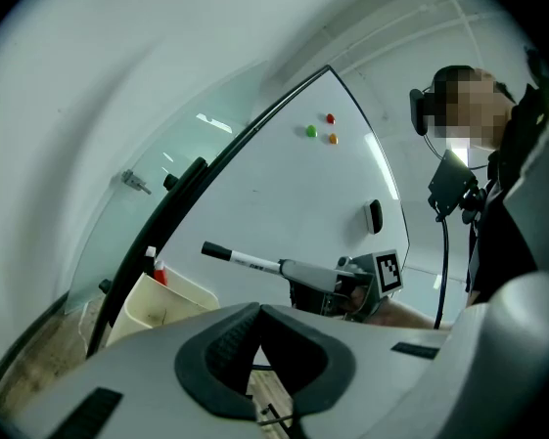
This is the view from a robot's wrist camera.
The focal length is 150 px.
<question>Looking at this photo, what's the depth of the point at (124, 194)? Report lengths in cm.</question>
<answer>60 centimetres</answer>
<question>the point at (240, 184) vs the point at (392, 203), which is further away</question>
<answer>the point at (392, 203)</answer>
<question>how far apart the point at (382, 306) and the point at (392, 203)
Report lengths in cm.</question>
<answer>59 centimetres</answer>
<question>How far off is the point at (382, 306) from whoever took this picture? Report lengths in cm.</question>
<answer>17 centimetres</answer>
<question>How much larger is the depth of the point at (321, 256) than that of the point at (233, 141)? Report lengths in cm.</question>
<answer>11 centimetres</answer>
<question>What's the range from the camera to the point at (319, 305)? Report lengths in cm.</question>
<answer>18 centimetres</answer>
